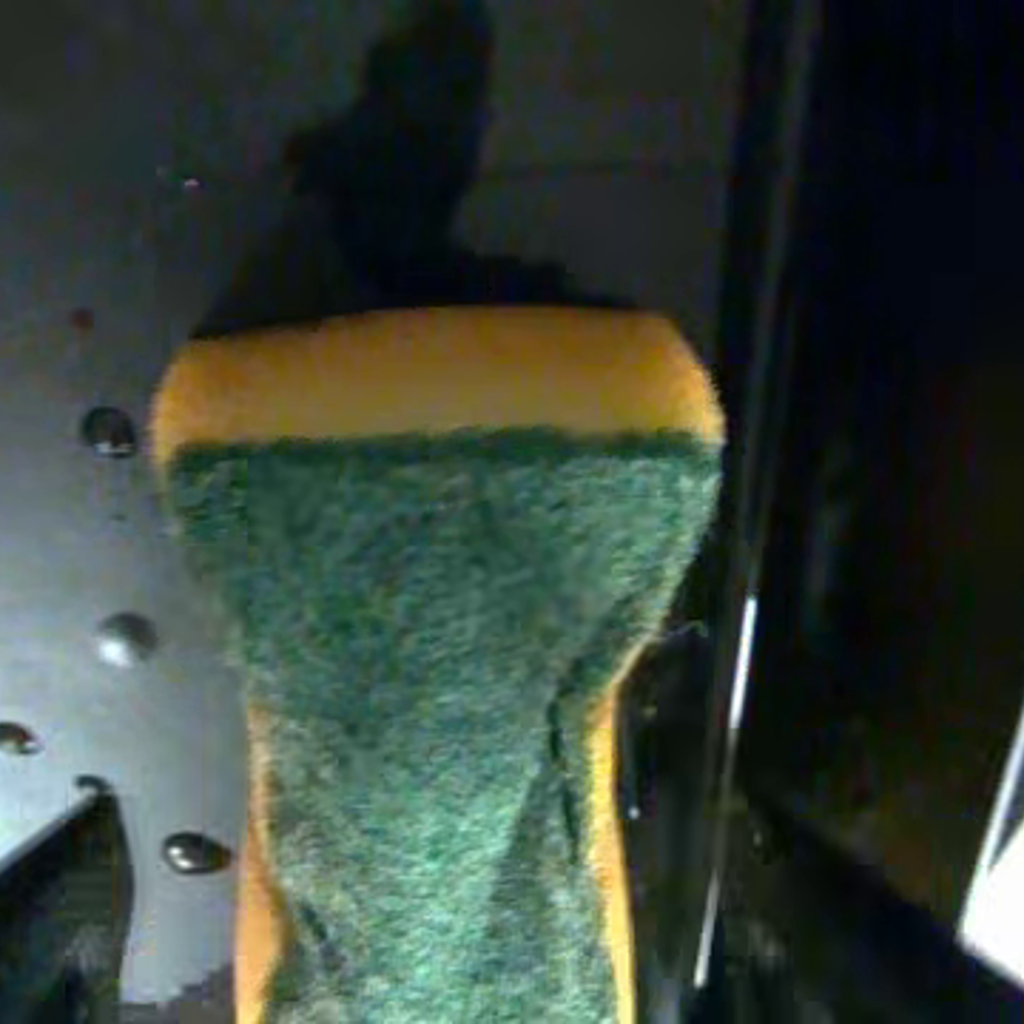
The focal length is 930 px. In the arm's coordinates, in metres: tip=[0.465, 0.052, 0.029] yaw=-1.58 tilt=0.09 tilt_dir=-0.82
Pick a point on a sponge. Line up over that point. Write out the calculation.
Sponge: at (430, 655)
Spot straight below the gripper: (421, 821)
Error right in the image ≈ 0.001 m
Error up in the image ≈ 0.021 m
Image right, in the arm's axes = (cos(yaw), sin(yaw)) = (cos(-1.58), sin(-1.58)) = (-0.009, -1.000)
Image up, in the arm's axes = (-sin(yaw), cos(yaw)) = (1.000, -0.009)
Move = error right × image right + error up × image up = 0.001 × (-0.009, -1.000) + 0.021 × (1.000, -0.009) = (0.021, -0.001) m
New position = tip + move = (0.465, 0.052) + (0.021, -0.001) = (0.486, 0.051) m
Length of the move = √(0.021² + (-0.001)²) = 0.021 m
Lined up already (within 0.02 m)? 0.021 ≥ 0.02, so no
